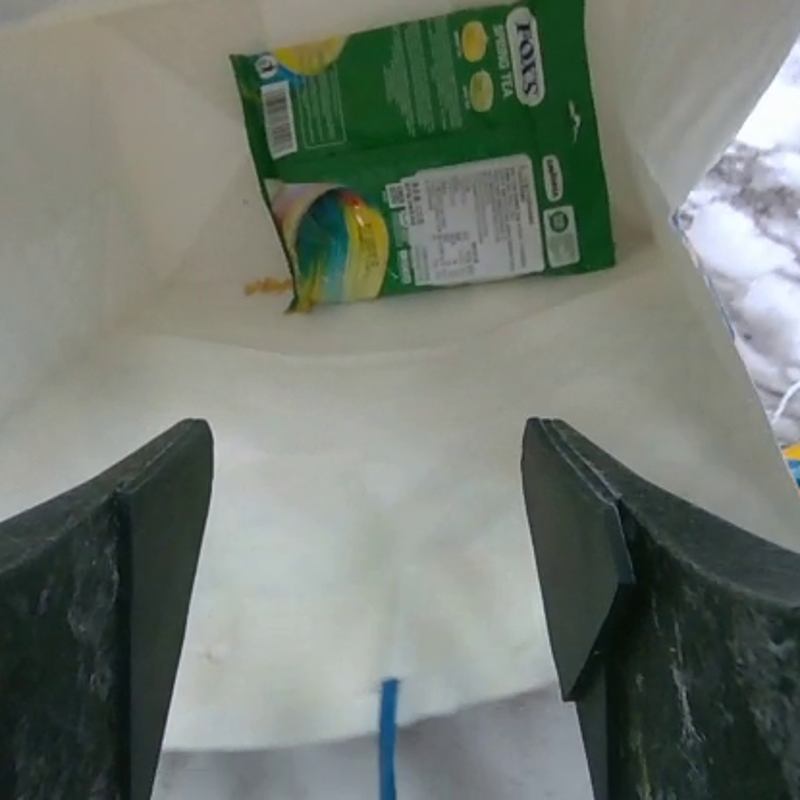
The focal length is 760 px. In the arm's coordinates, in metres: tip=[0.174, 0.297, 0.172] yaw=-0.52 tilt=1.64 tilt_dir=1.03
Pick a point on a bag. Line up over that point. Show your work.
Bag: pixel (359, 453)
Spot straight below the gripper: (463, 705)
Gap right in the image ≈ -0.037 m
Gap up in the image ≈ 0.108 m
Image right, in the arm's axes = (cos(yaw), sin(yaw)) = (cos(-0.52), sin(-0.52)) = (0.868, -0.497)
Image up, in the arm's axes = (-sin(yaw), cos(yaw)) = (0.497, 0.868)
Move = gap right × image right + gap up × image up = -0.037 × (0.868, -0.497) + 0.108 × (0.497, 0.868) = (0.022, 0.112) m
Target = tip + move = (0.174, 0.297) + (0.022, 0.112) = (0.196, 0.409) m
Distance to move = √(0.022² + 0.112²) = 0.114 m
Already lined up (within 0.02 m)? 0.114 ≥ 0.02, so no
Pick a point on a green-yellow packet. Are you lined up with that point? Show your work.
Green-yellow packet: pixel (426, 135)
Spot straight below the gripper: (463, 705)
Gap right in the image ≈ 0.010 m (as if seen from straight overhead; perspective puts the point's pixel left of the landing spot)
Gap up in the image ≈ 0.229 m
Image right, in the arm's axes = (cos(yaw), sin(yaw)) = (cos(-0.52), sin(-0.52)) = (0.868, -0.497)
Image up, in the arm's axes = (-sin(yaw), cos(yaw)) = (0.497, 0.868)
Move = gap right × image right + gap up × image up = 0.010 × (0.868, -0.497) + 0.229 × (0.497, 0.868) = (0.122, 0.194) m
Target = tip + move = (0.174, 0.297) + (0.122, 0.194) = (0.296, 0.491) m
Distance to move = √(0.122² + 0.194²) = 0.229 m
Lined up (within 0.02 m)? 0.229 ≥ 0.02, so no
